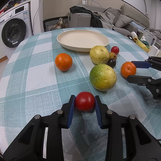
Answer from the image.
> In terms of distance to the camera, which is greater: the tomato located at (84, 101) or the checked tablecloth located at (28, 79)?
the checked tablecloth
> Check whether the green guava located at (102, 77) lies at a greater depth than pixel (88, 18). Write 1 for yes and 0 for no.
0
> From where the camera sits, does pixel (57, 117) lie nearer than pixel (103, 89)? Write 1 for yes and 0 for no.
1
> Estimate the camera's range to pixel (144, 81).
10.6 cm
> What distance is pixel (124, 75) from the camera at?
16.0 cm
